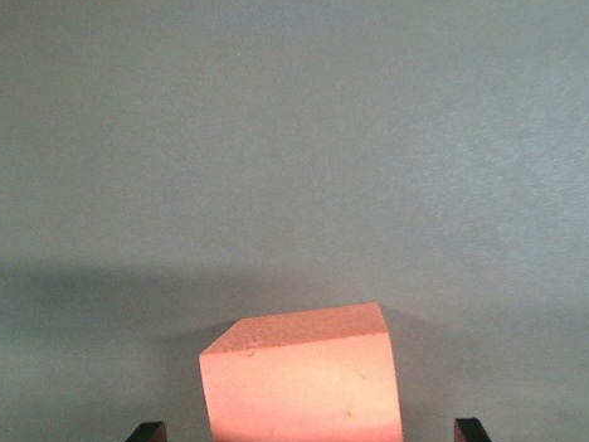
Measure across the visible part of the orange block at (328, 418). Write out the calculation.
Physical size ≈ 5.8 cm
Edges: (213, 434), (398, 409)
Size in the image = √((398 − 213)² + (434 − 409)²) = 187 px
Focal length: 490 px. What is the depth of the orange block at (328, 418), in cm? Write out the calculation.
Distance from the camera = focal length × physical size ÷ size in the image = 490 × 5.8 ÷ 187 = 15.2 cm
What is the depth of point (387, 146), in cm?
20.9
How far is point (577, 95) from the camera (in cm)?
20.8
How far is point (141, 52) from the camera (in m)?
0.21
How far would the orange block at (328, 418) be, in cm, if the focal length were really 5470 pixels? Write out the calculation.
Distance from the camera = focal length × physical size ÷ size in the image = 5470 × 5.8 ÷ 187 = 169.7 cm
